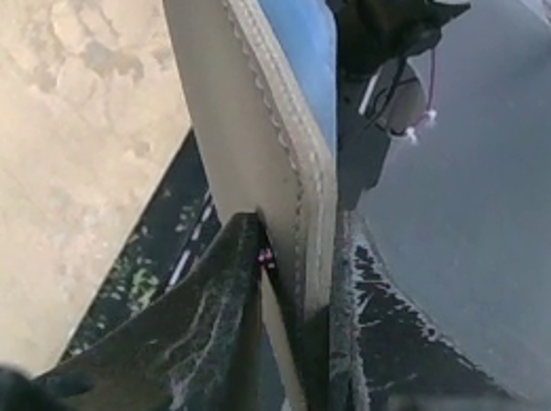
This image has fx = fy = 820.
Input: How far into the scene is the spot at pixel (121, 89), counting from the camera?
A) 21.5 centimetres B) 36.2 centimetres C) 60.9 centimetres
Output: C
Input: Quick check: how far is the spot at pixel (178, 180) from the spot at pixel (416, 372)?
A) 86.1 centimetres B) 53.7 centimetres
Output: B
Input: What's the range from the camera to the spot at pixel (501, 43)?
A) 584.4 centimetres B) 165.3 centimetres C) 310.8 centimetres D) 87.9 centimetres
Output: D
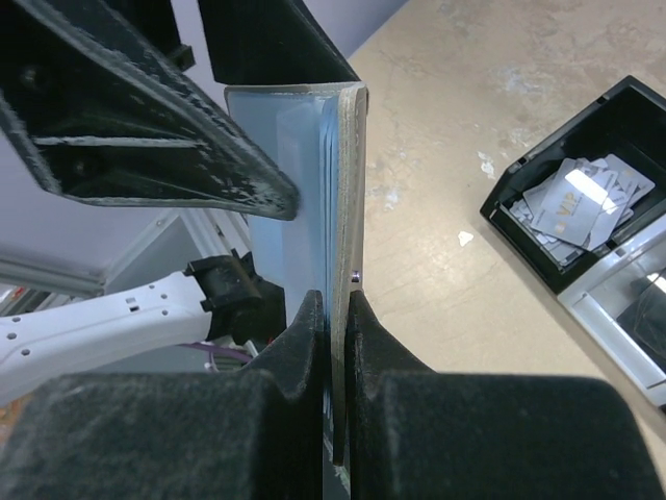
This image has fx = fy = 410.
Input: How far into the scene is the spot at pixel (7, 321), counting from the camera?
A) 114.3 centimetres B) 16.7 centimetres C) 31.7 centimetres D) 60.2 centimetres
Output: C
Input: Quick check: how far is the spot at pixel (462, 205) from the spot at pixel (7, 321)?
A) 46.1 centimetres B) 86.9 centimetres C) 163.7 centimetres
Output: A
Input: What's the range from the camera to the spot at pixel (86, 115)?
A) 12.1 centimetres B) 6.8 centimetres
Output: A
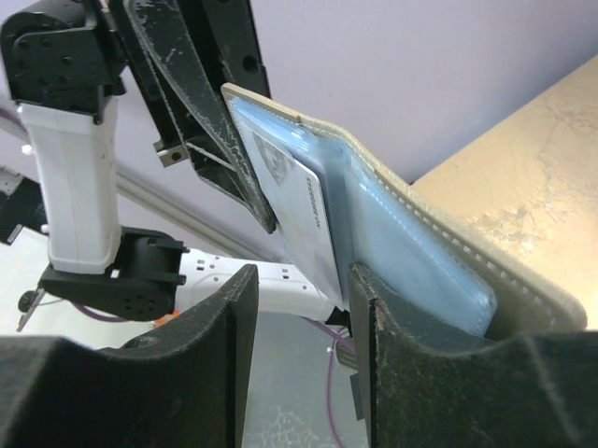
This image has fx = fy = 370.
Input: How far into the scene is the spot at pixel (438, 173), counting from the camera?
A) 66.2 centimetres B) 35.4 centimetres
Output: A
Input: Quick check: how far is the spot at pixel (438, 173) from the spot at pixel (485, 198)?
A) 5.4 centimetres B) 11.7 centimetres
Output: B
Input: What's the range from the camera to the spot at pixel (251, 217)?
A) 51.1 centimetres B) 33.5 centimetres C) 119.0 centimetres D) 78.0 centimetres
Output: D
